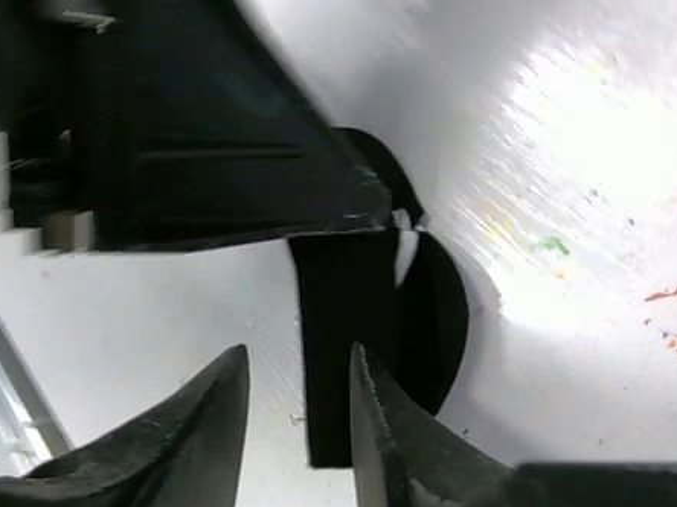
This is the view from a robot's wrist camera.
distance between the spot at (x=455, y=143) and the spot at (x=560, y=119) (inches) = 1.3
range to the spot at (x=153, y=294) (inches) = 10.1
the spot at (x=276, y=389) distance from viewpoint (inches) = 8.8
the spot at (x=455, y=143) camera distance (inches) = 7.7
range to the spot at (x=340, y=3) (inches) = 8.7
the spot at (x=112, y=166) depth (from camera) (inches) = 5.0
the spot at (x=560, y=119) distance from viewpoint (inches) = 7.1
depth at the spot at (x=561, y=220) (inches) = 7.0
